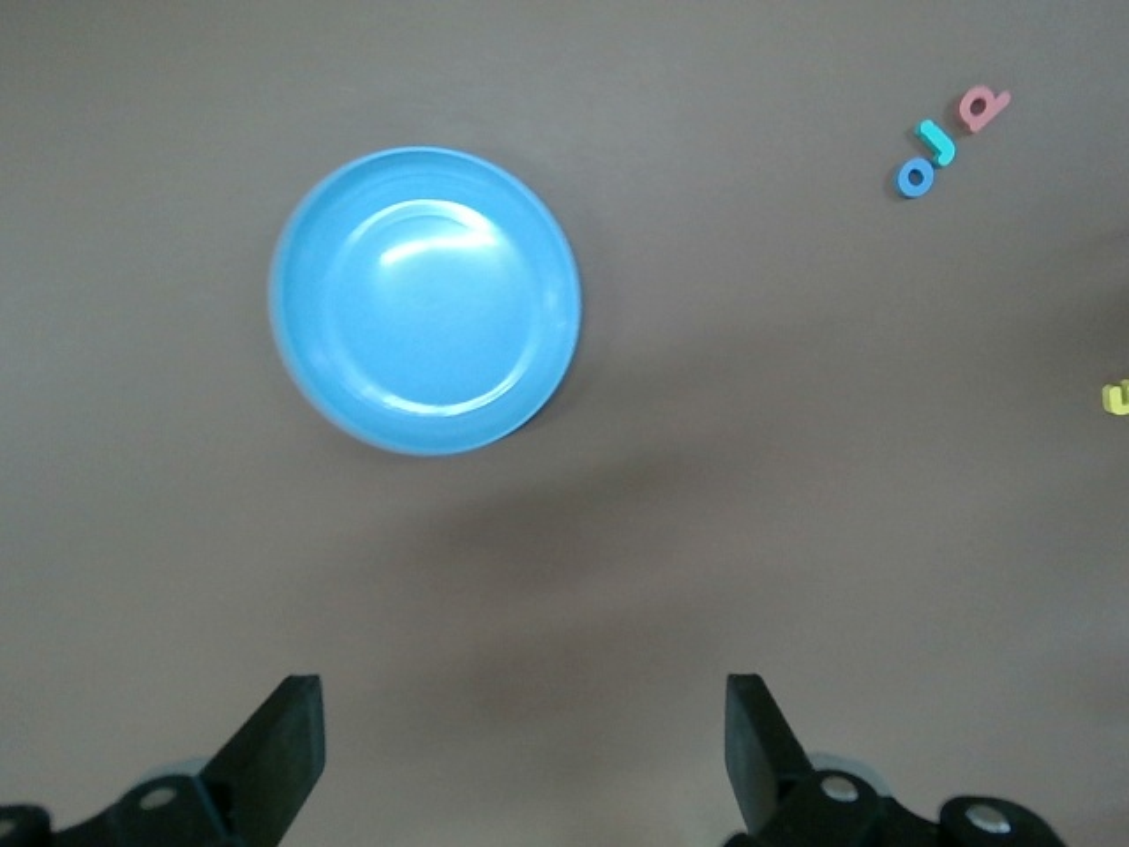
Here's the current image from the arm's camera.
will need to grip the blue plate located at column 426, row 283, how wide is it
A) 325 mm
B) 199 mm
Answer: B
